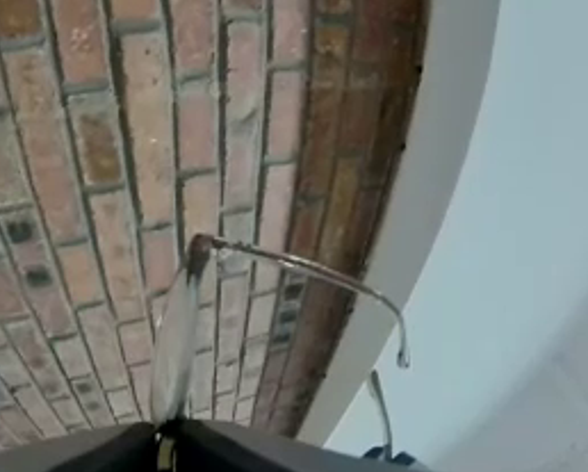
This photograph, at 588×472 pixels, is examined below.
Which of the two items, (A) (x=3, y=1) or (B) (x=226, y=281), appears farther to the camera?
(B) (x=226, y=281)

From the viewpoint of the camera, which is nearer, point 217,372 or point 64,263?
point 64,263

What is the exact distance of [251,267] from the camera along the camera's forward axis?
1.848 feet

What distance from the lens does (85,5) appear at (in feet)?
0.854

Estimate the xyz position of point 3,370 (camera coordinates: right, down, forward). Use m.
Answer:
(-0.477, 0.234, 0.415)

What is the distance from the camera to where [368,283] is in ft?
2.180

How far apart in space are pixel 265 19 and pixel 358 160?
0.254 m

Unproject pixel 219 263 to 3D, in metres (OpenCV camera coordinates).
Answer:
(-0.111, 0.042, 0.522)

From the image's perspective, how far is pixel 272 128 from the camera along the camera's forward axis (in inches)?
17.47

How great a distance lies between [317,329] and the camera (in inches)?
30.64

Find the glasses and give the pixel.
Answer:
[185,311]

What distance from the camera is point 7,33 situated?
229 mm

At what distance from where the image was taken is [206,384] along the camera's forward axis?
0.710 metres

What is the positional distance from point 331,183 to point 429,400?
61.2cm

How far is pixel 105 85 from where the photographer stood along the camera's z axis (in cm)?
30.9

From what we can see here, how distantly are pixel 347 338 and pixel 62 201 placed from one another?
0.633 m

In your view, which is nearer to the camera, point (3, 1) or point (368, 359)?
point (3, 1)

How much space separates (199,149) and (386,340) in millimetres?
451
